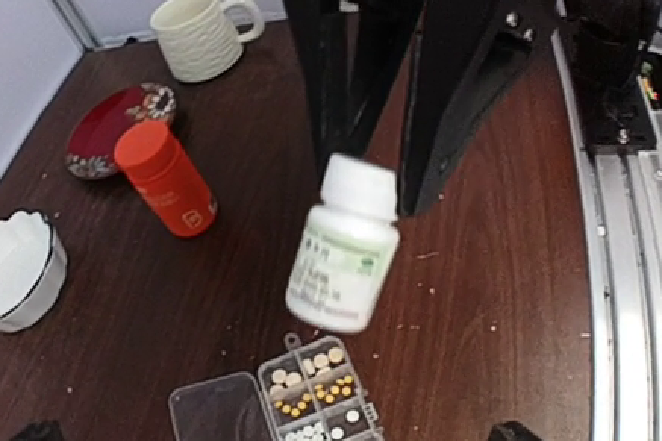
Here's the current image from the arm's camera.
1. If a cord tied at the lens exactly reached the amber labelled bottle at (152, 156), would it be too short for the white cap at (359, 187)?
No
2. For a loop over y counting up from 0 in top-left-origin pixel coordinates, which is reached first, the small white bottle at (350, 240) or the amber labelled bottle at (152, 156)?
The amber labelled bottle
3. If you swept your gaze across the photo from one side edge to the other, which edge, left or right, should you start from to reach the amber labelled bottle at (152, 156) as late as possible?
Right
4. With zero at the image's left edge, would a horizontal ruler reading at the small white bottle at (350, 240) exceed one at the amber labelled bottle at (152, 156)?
Yes
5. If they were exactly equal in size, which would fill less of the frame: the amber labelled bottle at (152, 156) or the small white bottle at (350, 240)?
The amber labelled bottle
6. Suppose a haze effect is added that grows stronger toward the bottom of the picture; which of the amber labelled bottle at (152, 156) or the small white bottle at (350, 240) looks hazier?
The small white bottle
